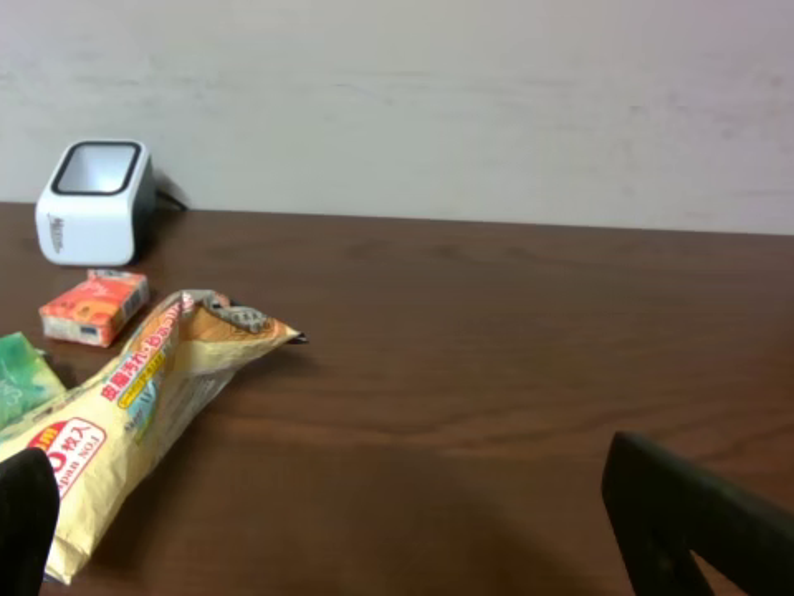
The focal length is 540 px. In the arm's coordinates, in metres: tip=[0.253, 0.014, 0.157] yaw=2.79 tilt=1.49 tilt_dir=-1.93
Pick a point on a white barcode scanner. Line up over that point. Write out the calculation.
White barcode scanner: at (95, 209)
Spot straight below the gripper: below the image
Error right in the image ~ -0.196 m
Error up in the image ~ 0.381 m
Image right, in the arm's axes = (cos(yaw), sin(yaw)) = (cos(2.79), sin(2.79)) = (-0.939, 0.344)
Image up, in the arm's axes = (-sin(yaw), cos(yaw)) = (-0.344, -0.939)
Move = error right * image right + error up * image up = -0.196 * (-0.939, 0.344) + 0.381 * (-0.344, -0.939) = (0.053, -0.425) m
New position = tip + move = (0.253, 0.014) + (0.053, -0.425) = (0.306, -0.411) m
Distance to move = sqrt(0.053**2 + (-0.425)**2) = 0.428 m
Lined up before the move (within 0.02 m)? 0.428 >= 0.02, so no
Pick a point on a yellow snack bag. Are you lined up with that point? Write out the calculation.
Yellow snack bag: at (105, 431)
Spot straight below the gripper: below the image
Error right in the image ~ -0.092 m
Error up in the image ~ 0.110 m
Image right, in the arm's axes = (cos(yaw), sin(yaw)) = (cos(2.79), sin(2.79)) = (-0.939, 0.344)
Image up, in the arm's axes = (-sin(yaw), cos(yaw)) = (-0.344, -0.939)
Move = error right * image right + error up * image up = -0.092 * (-0.939, 0.344) + 0.110 * (-0.344, -0.939) = (0.049, -0.135) m
New position = tip + move = (0.253, 0.014) + (0.049, -0.135) = (0.302, -0.121) m
Distance to move = sqrt(0.049**2 + (-0.135)**2) = 0.144 m
Lined up (within 0.02 m)? 0.144 >= 0.02, so no
